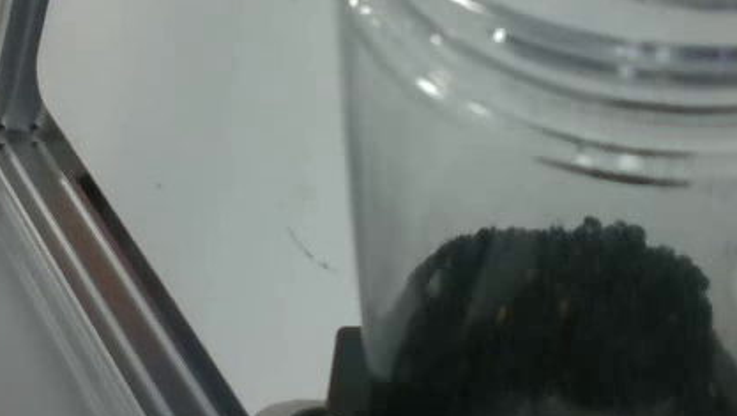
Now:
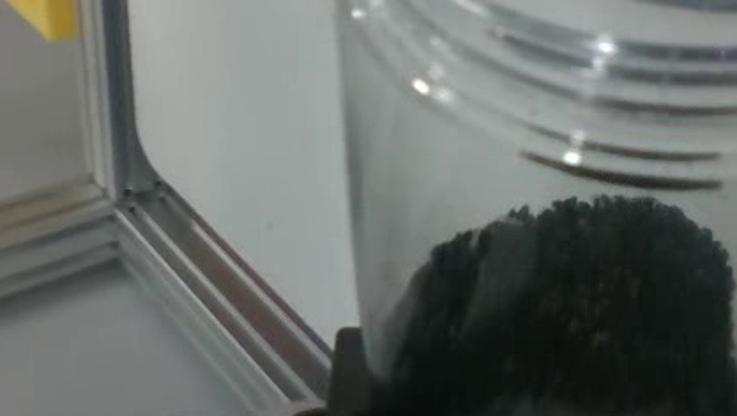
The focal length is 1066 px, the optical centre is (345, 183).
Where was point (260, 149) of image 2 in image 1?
[171, 110]
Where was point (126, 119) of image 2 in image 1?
[19, 52]
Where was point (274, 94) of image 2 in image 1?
[203, 57]
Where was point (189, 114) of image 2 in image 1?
[102, 58]
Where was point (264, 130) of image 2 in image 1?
[181, 91]
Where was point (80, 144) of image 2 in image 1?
out of view
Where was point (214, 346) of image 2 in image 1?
[54, 304]
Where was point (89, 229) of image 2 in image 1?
out of view
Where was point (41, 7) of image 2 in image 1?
out of view
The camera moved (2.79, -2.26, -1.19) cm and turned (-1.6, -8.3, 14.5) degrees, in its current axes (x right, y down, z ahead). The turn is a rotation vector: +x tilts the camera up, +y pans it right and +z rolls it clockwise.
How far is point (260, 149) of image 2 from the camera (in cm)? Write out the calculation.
In image 1: (171, 110)
Lens distortion: small
Corrected for the turn = (171, 110) rotated by (1.6, 8.3, -14.5) degrees = (309, 108)
Disparity in x = 309 - 260 = 49 px
Pixels from centre = 309 - 345 = -36 px
Depth = (focal length * move right - pixels from centre * move ahead) / disparity = (1066 * 2.79 - (-36) * (-1.19)) / 49 = (2974.14 - 42.84) / 49 = 2931.3 / 49 = 59.8 cm
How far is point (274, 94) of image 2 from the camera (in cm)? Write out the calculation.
In image 1: (203, 57)
Lens distortion: small
Corrected for the turn = (203, 57) rotated by (1.6, 8.3, -14.5) degrees = (326, 48)
Disparity in x = 326 - 274 = 52 px
Pixels from centre = 326 - 345 = -19 px
Depth = (focal length * move right - pixels from centre * move ahead) / disparity = (1066 * 2.79 - (-19) * (-1.19)) / 52 = (2974.14 - 22.61) / 52 = 2951.53 / 52 = 56.8 cm
